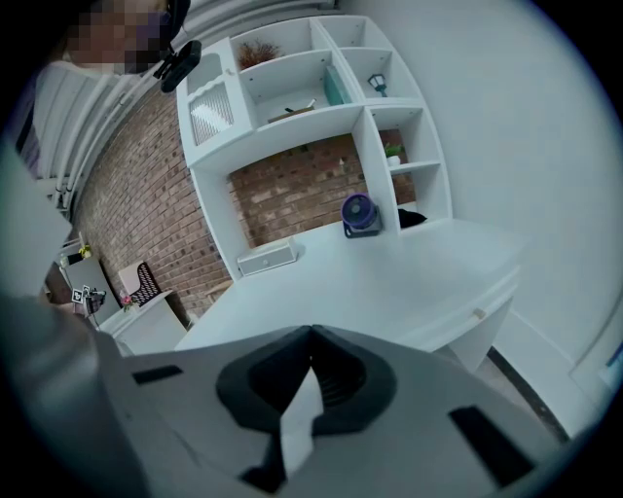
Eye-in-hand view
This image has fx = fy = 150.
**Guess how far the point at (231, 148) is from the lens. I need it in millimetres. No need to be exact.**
approx. 445 millimeters

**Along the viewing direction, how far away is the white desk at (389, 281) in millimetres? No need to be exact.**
approx. 292 millimeters

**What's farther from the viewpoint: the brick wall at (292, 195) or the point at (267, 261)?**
the brick wall at (292, 195)

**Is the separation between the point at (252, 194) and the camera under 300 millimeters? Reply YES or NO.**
NO

